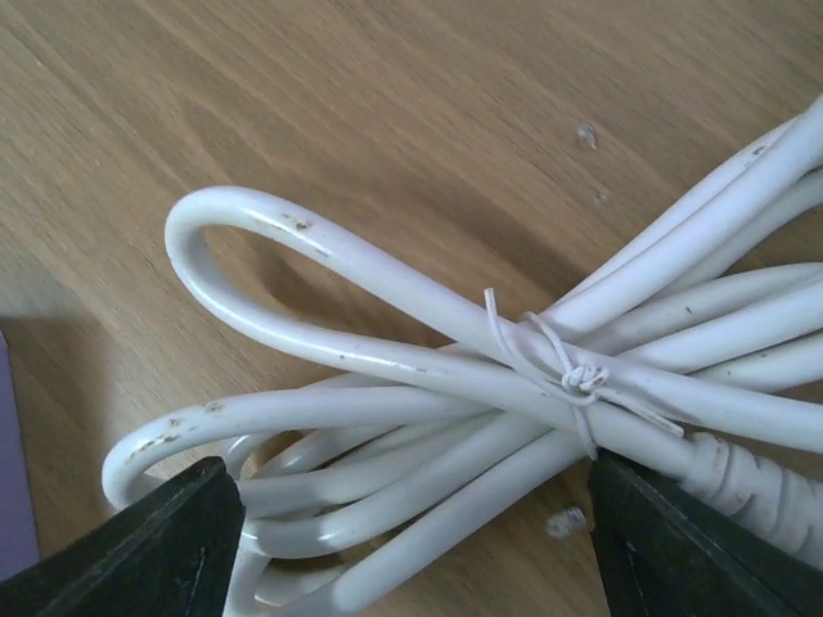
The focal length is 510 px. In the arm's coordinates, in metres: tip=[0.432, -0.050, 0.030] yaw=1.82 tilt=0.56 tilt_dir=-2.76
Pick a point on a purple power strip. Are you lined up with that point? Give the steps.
Purple power strip: at (13, 485)
Where the gripper would land: (416, 483)
Gap right in the image ≈ -0.099 m
Gap up in the image ≈ -0.006 m
Image right, in the arm's axes = (cos(yaw), sin(yaw)) = (cos(1.82), sin(1.82)) = (-0.247, 0.969)
Image up, in the arm's axes = (-sin(yaw), cos(yaw)) = (-0.969, -0.247)
Move = gap right × image right + gap up × image up = -0.099 × (-0.247, 0.969) + (-0.006) × (-0.969, -0.247) = (0.030, -0.094) m
New position = tip + move = (0.432, -0.050) + (0.030, -0.094) = (0.462, -0.144) m
Length of the move = √(0.030² + (-0.094)²) = 0.099 m
Lined up (within 0.02 m)? 0.099 ≥ 0.02, so no
